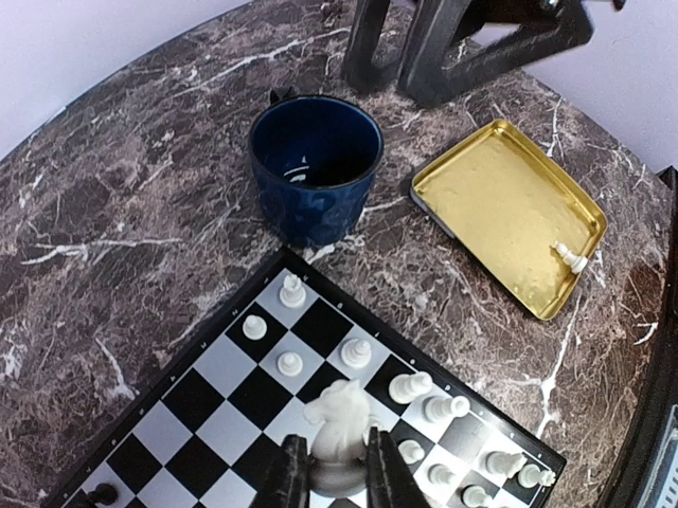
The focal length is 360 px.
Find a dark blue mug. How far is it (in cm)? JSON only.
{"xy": [316, 147], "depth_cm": 28.9}
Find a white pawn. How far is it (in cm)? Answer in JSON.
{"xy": [406, 386], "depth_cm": 21.4}
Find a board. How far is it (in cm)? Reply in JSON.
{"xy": [192, 445], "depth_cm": 20.0}
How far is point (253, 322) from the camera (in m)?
0.235
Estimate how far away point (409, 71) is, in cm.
9.7
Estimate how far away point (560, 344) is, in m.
0.266
